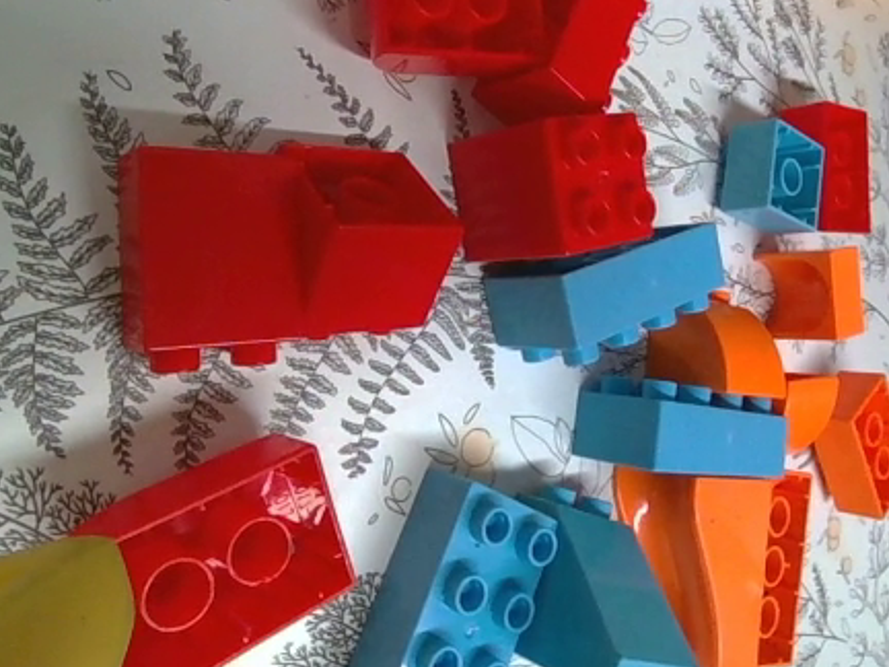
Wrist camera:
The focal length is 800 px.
Q: Were the red brick @ (225, 573) swapped with the legos, would the red brick @ (225, 573) move toward the left side of the frame?
A: no
Q: Numbering them 1 and 2 from the right in this photo, which gets number 1, the legos or the red brick @ (225, 573)?
A: the legos
